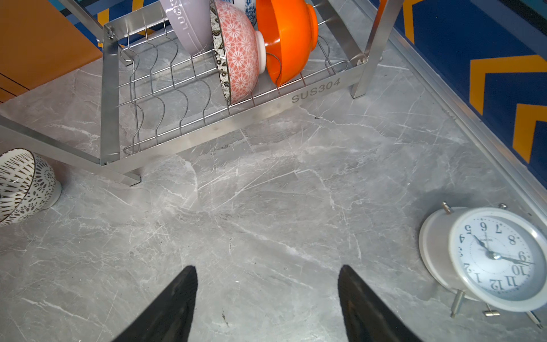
I want to know the distance between the gripper fingertips and the white alarm clock near <491, 260>. Tell me briefly.
Looks like 0.223 m.
Going 0.2 m along the direction the fingers point: short of the lilac bowl near <189, 26> still? Write 1 for yes and 0 for no.
1
Estimate the straight-line distance from the gripper tips to the dish rack near <236, 118>. Tell me briefly.
Around 0.189 m, I'd say.
Please state the horizontal and vertical adjustment that aligns the gripper's axis with the lilac bowl near <189, 26>. Tell me briefly.
Jog 0.115 m left and 0.133 m up.
